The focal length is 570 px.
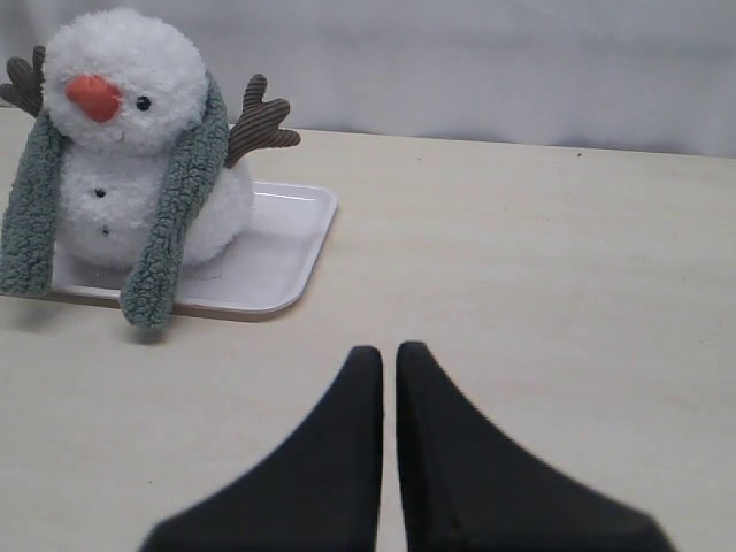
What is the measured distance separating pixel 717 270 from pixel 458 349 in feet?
0.830

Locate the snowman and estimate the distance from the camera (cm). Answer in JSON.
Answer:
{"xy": [121, 81], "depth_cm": 36.1}

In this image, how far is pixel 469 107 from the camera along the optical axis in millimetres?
680

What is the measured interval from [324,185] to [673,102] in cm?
41.1

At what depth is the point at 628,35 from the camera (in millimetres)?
616

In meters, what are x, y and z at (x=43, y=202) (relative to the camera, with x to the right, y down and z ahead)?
(-0.211, -0.033, 0.374)

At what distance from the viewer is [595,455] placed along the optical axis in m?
0.326

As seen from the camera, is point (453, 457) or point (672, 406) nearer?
point (453, 457)

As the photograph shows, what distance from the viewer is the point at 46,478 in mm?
305

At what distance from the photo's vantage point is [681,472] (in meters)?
0.320

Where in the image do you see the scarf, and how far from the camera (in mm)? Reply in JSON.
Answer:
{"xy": [171, 207], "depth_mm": 383}

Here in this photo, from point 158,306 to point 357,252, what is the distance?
0.568 ft

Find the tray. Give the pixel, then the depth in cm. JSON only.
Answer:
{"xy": [271, 259], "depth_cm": 47.5}

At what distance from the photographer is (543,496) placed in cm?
6.1

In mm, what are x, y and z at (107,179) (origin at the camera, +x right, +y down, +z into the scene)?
(-177, -51, 389)

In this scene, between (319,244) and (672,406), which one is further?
(319,244)

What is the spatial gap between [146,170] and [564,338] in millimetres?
314

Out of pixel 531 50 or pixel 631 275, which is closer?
pixel 631 275

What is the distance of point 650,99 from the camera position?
652 millimetres

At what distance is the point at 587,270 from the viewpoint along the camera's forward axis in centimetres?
47.5
